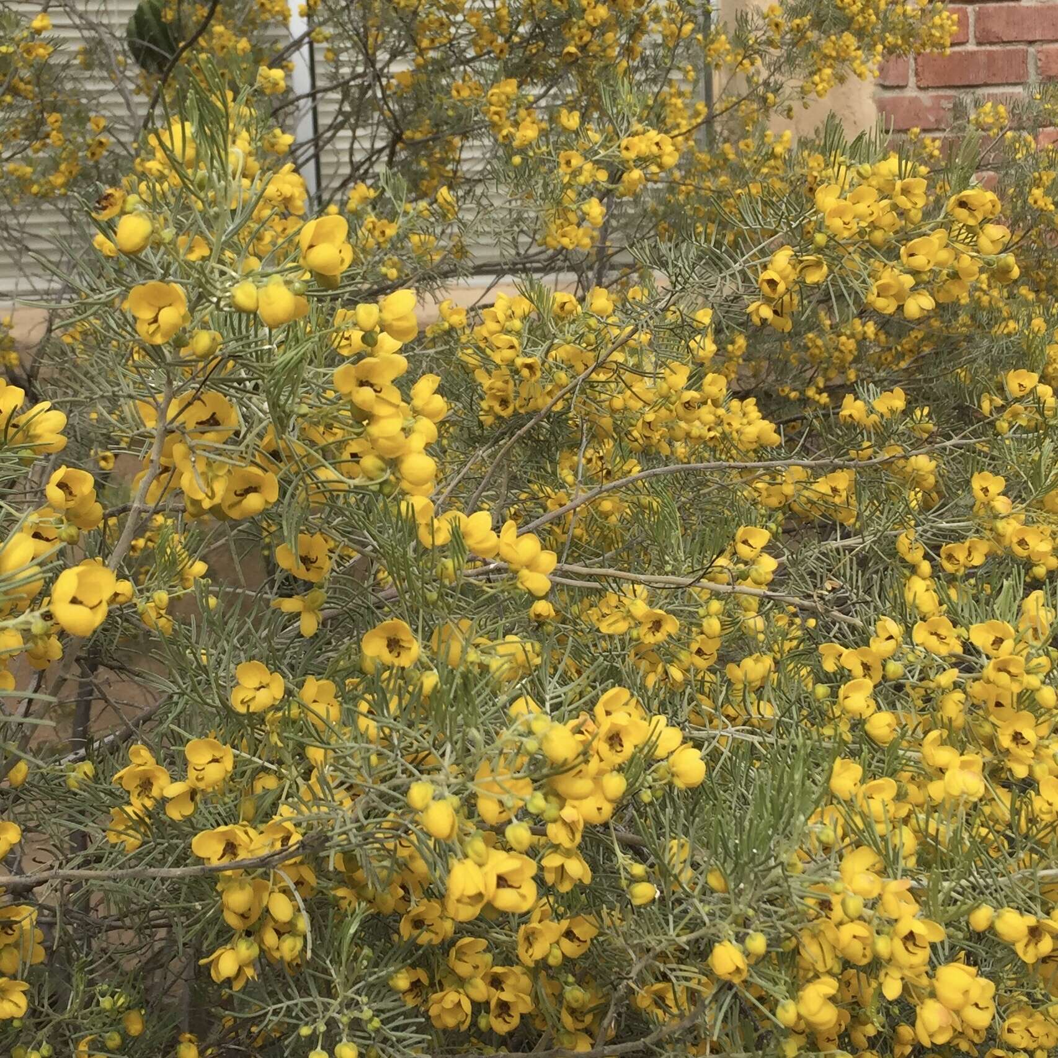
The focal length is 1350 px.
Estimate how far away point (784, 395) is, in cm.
226.4
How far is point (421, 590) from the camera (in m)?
1.127
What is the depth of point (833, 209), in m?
1.384
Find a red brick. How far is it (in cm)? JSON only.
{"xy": [972, 68], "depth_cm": 250.6}
